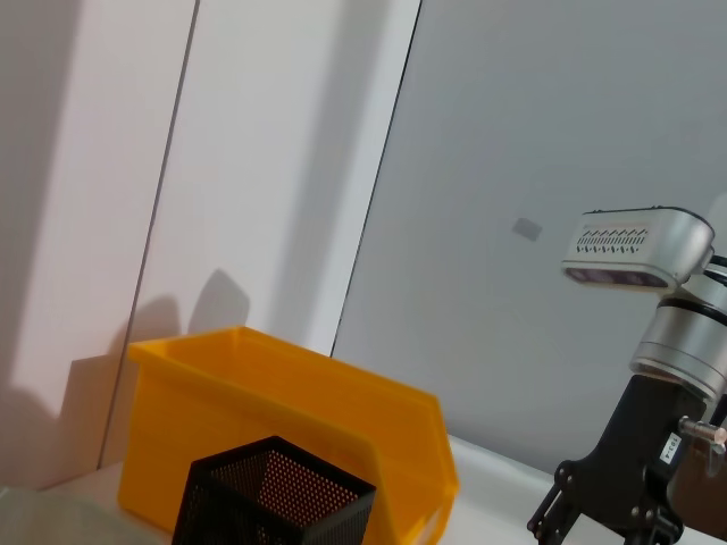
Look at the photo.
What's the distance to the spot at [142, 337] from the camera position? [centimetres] 53 centimetres
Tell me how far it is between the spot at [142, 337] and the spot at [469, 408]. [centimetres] 45 centimetres
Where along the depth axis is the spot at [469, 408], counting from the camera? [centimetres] 84 centimetres
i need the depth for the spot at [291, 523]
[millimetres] 312 millimetres
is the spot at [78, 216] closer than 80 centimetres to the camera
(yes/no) yes
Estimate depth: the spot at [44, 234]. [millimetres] 414 millimetres
